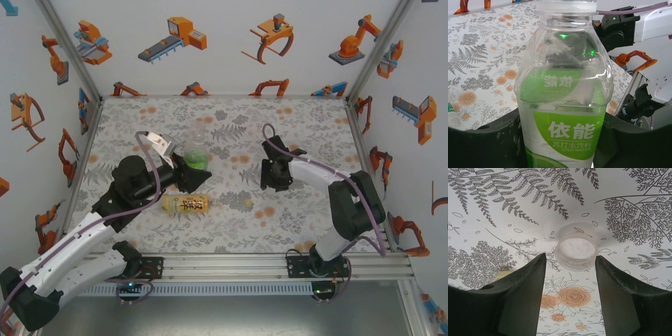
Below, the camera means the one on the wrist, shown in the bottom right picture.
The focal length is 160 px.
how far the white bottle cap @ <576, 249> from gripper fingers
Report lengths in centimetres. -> 1.6
